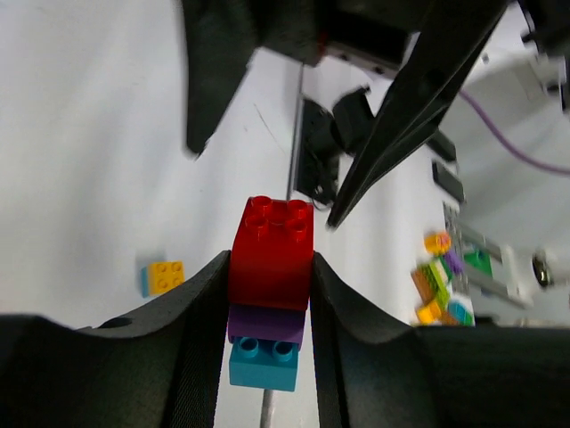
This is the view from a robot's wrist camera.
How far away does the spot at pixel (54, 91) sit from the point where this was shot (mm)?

Around 363 mm.

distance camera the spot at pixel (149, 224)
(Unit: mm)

The camera is 391 mm from the spot at pixel (149, 224).

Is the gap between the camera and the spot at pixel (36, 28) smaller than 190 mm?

no

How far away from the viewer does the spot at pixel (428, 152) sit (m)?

Somewhere near 0.918 m.

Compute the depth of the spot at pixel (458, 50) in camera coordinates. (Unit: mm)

It's 111 mm away.

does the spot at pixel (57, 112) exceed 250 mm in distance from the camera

yes

